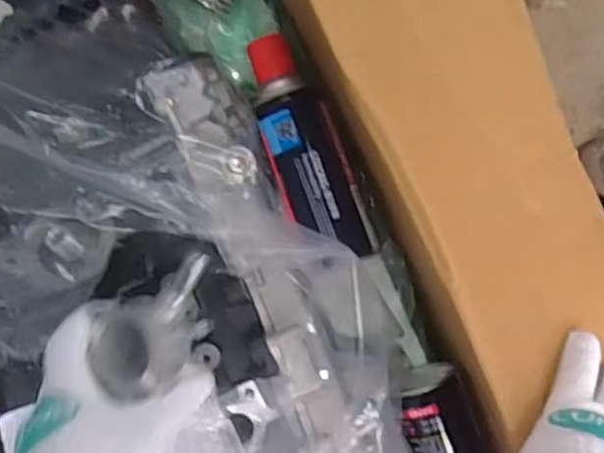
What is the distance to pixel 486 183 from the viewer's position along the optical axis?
0.472m

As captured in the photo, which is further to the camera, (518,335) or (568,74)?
(568,74)

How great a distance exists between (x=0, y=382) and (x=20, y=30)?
27.4 cm

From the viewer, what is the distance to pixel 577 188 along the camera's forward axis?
21.96 inches

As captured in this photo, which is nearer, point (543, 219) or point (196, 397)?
point (196, 397)

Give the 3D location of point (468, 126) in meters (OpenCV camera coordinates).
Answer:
(0.116, -0.070, 0.477)

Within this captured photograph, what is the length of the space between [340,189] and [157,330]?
0.587 feet

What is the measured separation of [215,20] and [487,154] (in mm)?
247

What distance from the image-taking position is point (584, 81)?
2.378 feet

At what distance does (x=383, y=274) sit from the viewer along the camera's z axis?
22.81 inches

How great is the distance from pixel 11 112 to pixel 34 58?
0.166 ft

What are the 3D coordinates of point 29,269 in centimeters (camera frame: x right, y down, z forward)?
(-19.0, 3.0, 48.4)

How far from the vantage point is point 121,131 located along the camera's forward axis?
1.550 ft

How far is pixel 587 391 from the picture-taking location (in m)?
0.440

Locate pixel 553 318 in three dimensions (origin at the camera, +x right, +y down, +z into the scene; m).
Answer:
(0.178, 0.065, 0.484)

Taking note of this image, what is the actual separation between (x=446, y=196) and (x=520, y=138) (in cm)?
14.2

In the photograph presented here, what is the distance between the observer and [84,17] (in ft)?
1.685

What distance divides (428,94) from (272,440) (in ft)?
0.939

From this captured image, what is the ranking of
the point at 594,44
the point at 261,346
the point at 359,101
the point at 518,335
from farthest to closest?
the point at 594,44, the point at 261,346, the point at 518,335, the point at 359,101

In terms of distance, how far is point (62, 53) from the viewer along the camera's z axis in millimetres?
506

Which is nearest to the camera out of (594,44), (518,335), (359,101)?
(359,101)

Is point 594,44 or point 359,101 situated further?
point 594,44

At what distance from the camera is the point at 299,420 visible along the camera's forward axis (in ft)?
1.678
